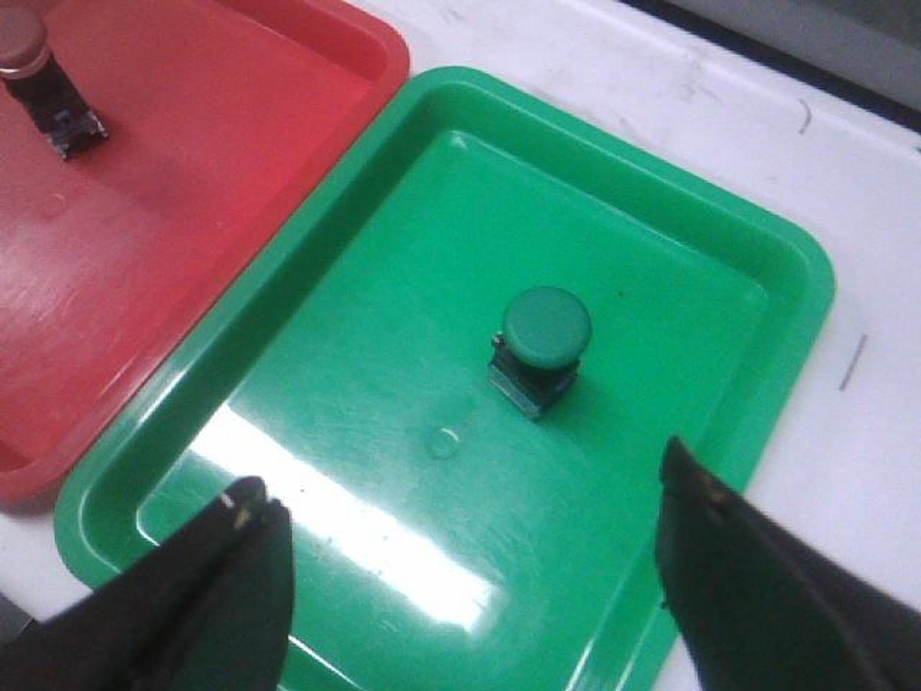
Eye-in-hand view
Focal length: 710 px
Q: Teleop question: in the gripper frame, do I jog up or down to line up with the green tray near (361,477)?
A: Down
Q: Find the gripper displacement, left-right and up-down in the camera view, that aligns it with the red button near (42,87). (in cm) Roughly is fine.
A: Left: 22 centimeters, then up: 6 centimeters
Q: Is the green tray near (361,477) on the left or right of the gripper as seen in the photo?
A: Left
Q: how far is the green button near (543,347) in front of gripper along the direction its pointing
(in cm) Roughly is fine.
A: Roughly 17 centimeters
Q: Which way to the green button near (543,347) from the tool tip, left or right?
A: Right
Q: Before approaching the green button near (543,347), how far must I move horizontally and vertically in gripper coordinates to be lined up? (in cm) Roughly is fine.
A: Right: 3 centimeters, then down: 4 centimeters
